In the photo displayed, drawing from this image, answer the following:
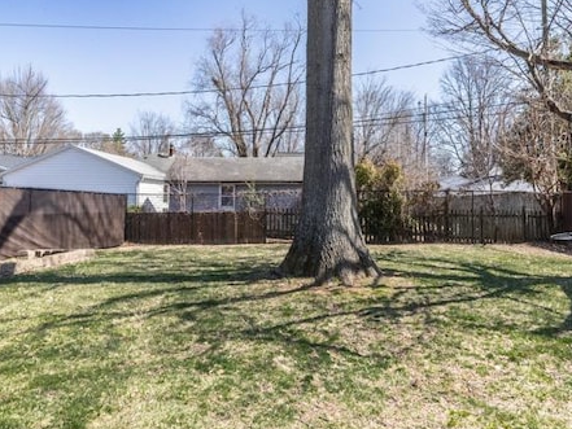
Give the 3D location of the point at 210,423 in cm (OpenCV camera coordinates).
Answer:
(-41, 115, 251)

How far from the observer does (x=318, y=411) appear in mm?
2606

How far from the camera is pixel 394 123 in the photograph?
3028 centimetres

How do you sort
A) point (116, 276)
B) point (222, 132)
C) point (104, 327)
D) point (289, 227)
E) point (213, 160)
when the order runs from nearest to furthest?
1. point (104, 327)
2. point (116, 276)
3. point (289, 227)
4. point (213, 160)
5. point (222, 132)

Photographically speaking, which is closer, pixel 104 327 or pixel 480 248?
pixel 104 327

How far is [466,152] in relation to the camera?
93.0 ft

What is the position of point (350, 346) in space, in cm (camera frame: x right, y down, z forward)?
(53, 106, 361)

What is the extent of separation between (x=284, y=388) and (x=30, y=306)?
146 inches

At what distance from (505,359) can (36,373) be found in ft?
11.1

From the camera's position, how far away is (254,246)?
12147mm

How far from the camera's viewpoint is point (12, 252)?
9.35m

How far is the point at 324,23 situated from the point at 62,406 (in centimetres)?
535

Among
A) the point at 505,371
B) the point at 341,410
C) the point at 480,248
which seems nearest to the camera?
the point at 341,410

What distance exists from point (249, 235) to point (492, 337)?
34.0ft

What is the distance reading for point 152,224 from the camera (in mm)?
14073

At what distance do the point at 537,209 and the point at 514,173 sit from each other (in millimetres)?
3072

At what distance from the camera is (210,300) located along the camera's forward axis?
523 centimetres

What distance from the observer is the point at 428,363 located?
324 centimetres

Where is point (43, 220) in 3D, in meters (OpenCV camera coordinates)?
(-5.37, 0.14, 10.31)

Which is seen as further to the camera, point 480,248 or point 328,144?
point 480,248

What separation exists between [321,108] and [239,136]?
25566mm

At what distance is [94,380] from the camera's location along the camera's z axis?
3.13 meters

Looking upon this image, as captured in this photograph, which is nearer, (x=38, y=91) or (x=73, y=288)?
(x=73, y=288)
